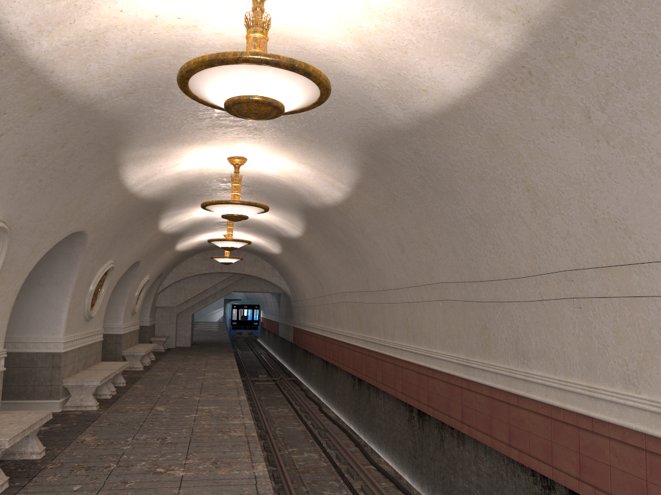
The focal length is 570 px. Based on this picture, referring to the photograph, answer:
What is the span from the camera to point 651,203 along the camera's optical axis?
369 cm

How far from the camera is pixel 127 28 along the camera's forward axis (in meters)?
4.20

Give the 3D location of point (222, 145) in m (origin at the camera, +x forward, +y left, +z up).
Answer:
(7.87, 1.49, 1.40)

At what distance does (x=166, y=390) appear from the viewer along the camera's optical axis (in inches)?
471

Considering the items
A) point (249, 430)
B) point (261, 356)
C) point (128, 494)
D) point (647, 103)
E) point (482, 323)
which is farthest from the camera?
point (261, 356)

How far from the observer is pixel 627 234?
401cm

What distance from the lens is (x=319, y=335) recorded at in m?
17.4

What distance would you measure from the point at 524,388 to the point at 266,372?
2033cm

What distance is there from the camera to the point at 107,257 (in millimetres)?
10903

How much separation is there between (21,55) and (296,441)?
34.3 ft

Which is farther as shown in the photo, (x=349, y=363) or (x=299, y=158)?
(x=349, y=363)

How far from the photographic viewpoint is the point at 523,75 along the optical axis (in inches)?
153

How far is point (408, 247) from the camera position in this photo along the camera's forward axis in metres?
8.14

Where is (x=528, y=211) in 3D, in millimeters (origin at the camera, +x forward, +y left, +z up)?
(5001, -1729, 313)

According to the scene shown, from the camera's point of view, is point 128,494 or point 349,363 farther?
point 349,363

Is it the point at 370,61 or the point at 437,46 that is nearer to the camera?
the point at 437,46

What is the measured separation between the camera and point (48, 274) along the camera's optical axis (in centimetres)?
941

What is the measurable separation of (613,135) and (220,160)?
6.14 meters

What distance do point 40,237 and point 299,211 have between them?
5.37m

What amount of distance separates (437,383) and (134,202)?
554cm

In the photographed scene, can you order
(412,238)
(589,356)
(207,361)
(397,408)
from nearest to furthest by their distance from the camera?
(589,356) < (412,238) < (397,408) < (207,361)

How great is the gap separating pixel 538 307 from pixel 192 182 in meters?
6.41

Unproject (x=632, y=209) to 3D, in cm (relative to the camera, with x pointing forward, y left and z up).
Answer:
(386, -204, 26)
